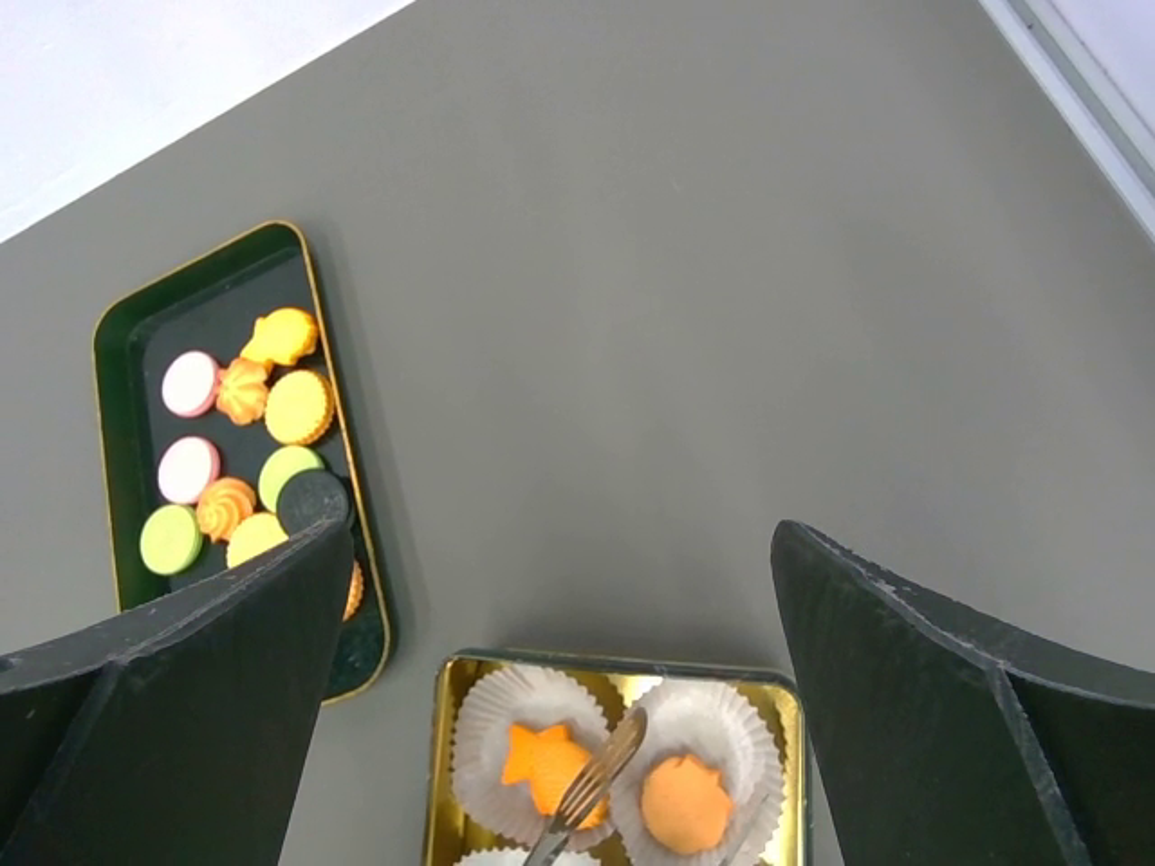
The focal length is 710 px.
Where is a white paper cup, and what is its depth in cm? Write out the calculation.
Pixel: (704, 720)
Edges: (623, 772), (782, 772)
Apparent size = 782 - 623 = 159 px
True size: about 7.3 cm
Distance from the camera = focal length * true size / apparent size = 710 * 7.3 / 159 = 32.6 cm
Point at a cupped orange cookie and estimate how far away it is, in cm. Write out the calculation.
Pixel: (298, 410)
Edges: (300, 370), (300, 444)
Apparent size = 444 - 370 = 74 px
True size: about 4.8 cm
Distance from the camera = focal length * true size / apparent size = 710 * 4.8 / 74 = 46.1 cm
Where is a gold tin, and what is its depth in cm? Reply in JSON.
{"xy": [616, 681], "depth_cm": 34.6}
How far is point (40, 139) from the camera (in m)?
0.521
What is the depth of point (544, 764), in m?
0.342
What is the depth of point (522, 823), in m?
0.338
